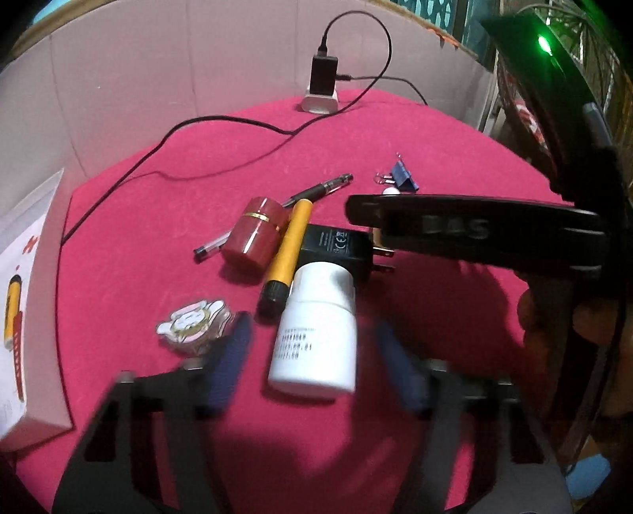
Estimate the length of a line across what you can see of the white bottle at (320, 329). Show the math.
True span ≈ 3.4 cm
Endpoints: (279, 325), (356, 334)
Span in the image = √((356 - 279)² + (334 - 325)²) = 78 px
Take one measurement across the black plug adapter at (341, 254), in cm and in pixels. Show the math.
True span ≈ 4.1 cm
Endpoints: (301, 245), (372, 261)
Span in the image = √((372 - 301)² + (261 - 245)²) = 73 px
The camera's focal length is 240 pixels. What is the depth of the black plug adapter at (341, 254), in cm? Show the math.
Distance from the camera = focal length × true span / span in the image = 240 × 4.1 / 73 = 13.5 cm
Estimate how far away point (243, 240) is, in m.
0.130
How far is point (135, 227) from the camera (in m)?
0.170
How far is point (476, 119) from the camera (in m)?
1.397
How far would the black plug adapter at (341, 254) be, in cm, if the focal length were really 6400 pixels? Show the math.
Distance from the camera = focal length × true span / span in the image = 6400 × 4.1 / 73 = 359.5 cm
